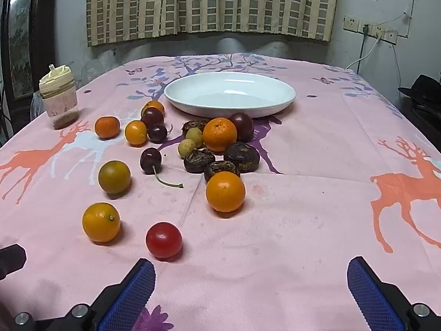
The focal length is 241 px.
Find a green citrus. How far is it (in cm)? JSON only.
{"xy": [114, 177], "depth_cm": 22.2}
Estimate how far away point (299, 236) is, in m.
0.208
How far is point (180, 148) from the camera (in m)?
0.290
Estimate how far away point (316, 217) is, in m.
0.226
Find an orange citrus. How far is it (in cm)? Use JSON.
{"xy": [100, 222], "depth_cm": 17.2}
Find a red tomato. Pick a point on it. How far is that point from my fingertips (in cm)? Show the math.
Where the fingertips would meet: pixel (254, 259), depth ≈ 12.9 cm
Red tomato: pixel (164, 239), depth ≈ 17.3 cm
Forward = object depth - fingertip depth = 17.3 - 12.9 = 4.4 cm
Right of the fingertips ≈ -6.8 cm
Down from the fingertips ≈ 0.0 cm
Straight-line distance = √(forward² + right² + down²) = √(4.4² + (-6.8)² + 0.0²) = 8.1 cm
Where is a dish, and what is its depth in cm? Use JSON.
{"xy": [230, 96], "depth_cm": 47.1}
